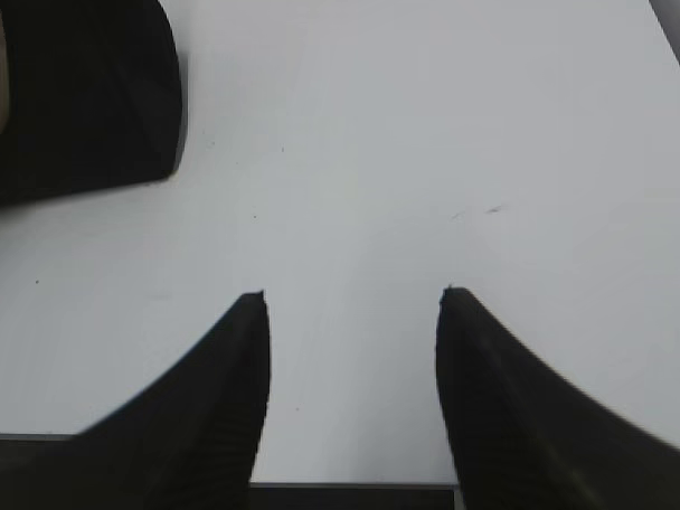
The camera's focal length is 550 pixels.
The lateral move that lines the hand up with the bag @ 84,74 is 171 mm left.
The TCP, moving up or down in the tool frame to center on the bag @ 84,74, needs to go 11 mm up.
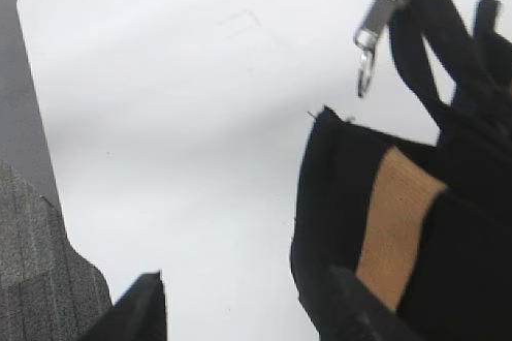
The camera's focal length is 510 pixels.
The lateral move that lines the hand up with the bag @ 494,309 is 102 mm right.
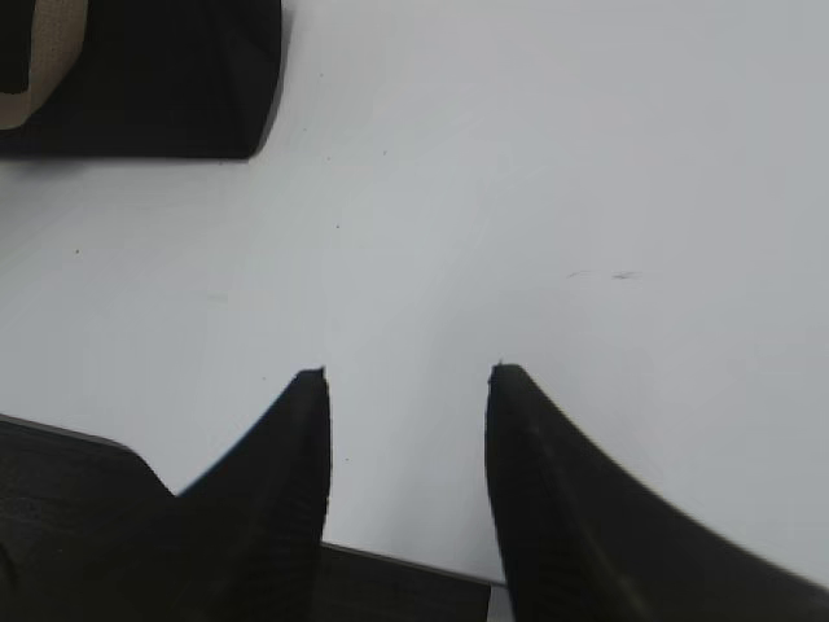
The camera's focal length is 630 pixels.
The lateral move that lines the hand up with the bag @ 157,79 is 140 mm left.
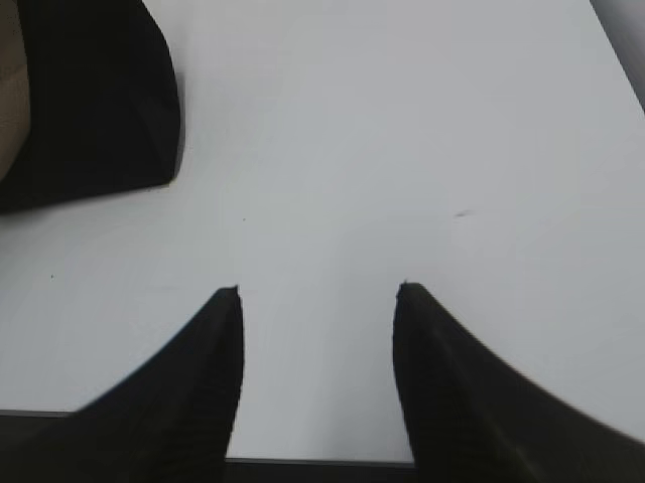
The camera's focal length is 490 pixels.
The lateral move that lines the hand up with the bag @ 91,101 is 164 mm left.
